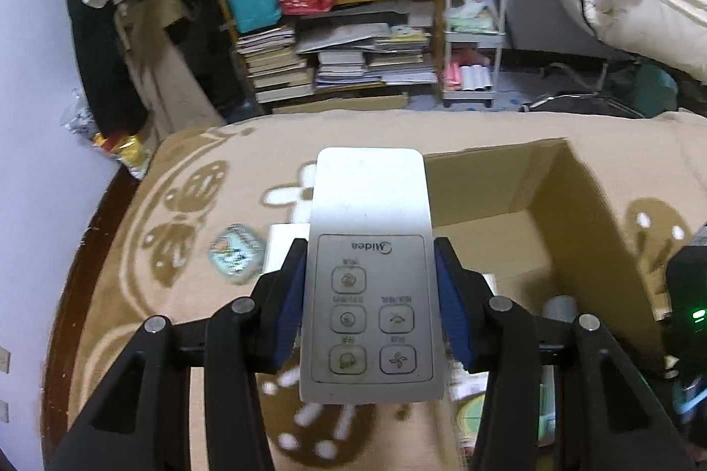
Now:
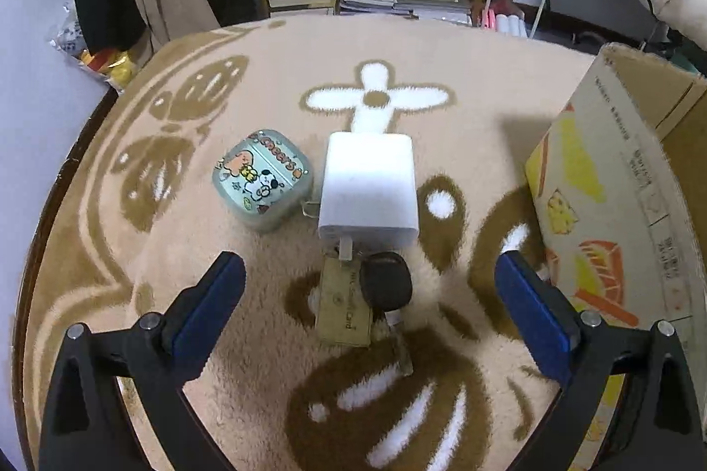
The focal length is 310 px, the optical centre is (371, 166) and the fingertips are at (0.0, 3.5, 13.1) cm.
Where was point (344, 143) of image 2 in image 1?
[282, 233]
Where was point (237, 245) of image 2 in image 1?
[228, 293]
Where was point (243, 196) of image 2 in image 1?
[226, 265]
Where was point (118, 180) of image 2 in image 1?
[147, 254]
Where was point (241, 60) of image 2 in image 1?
[224, 164]
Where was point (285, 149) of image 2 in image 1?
[248, 235]
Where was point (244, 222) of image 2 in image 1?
[229, 279]
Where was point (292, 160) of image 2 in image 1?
[252, 242]
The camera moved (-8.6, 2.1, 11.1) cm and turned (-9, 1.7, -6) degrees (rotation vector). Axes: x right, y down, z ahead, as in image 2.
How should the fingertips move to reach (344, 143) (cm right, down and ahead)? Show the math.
Same point in image 1: (282, 233)
Lens distortion: too large to triangulate
Depth by eye ~ 18.1 cm
Right of the camera = (x - centre x) * depth / focal length = (344 - 371) * 18.1 / 310 = -1.6 cm
Down from the camera = (y - centre y) * depth / focal length = (143 - 166) * 18.1 / 310 = -1.3 cm
Offset = (right, down, depth) - fingertips = (-1.6, -1.3, 18.1) - (0.0, 3.5, 13.1) = (-1.6, -4.8, 5.0) cm
Would the fingertips close on that exact spot? no
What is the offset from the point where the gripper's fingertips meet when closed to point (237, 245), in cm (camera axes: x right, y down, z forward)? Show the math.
Same point in image 1: (228, 293)
Lens distortion: too large to triangulate
Depth by eye ~ 17.5 cm
Right of the camera ~ -8.3 cm
Down from the camera ~ 4.9 cm
Offset = (right, down, depth) - fingertips = (-8.3, 4.9, 17.5) - (0.0, 3.5, 13.1) = (-8.3, 1.4, 4.4) cm
Would the fingertips close on that exact spot? no
